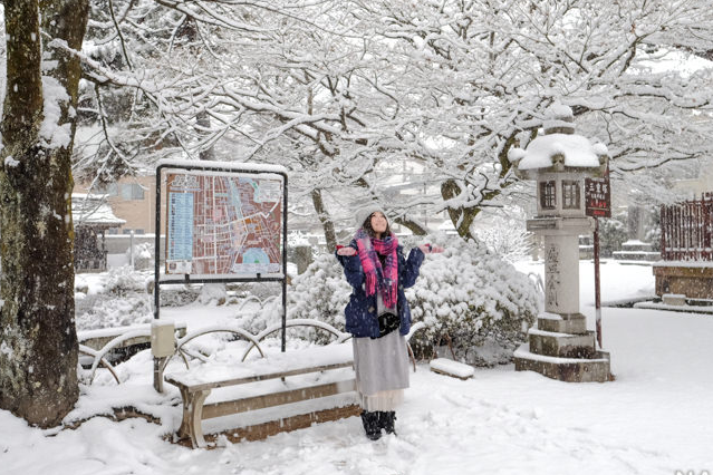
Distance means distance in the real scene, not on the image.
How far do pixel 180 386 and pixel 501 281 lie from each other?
523 centimetres

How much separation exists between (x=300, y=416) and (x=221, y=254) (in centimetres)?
182

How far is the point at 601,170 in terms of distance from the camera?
24.3 feet

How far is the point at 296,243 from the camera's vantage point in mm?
20869

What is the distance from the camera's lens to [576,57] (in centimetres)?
847

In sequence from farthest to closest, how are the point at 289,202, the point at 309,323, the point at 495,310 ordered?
the point at 289,202 > the point at 495,310 > the point at 309,323

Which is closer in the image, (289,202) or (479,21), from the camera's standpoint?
(479,21)

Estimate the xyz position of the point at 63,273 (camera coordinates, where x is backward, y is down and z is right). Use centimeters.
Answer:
(-480, 31, -253)

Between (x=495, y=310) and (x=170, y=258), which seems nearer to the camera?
(x=170, y=258)

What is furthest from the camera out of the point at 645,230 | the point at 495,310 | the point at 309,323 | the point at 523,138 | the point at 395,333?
the point at 645,230

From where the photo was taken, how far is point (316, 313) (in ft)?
28.0

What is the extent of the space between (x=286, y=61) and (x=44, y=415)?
24.4ft

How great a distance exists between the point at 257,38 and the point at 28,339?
6.79 m

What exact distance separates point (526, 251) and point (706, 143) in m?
17.5

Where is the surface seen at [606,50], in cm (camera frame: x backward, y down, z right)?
(-945, -325, 434)

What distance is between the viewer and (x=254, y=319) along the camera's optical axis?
33.6 feet

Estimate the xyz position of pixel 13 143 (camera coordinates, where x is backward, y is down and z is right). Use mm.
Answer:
(-4630, -783, -2843)

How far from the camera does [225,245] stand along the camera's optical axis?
577 cm

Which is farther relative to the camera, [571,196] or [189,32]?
[189,32]

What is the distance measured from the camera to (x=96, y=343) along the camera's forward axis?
33.0 feet

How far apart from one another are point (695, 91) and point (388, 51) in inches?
201

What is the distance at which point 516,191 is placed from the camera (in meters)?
10.9

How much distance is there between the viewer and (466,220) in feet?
34.1
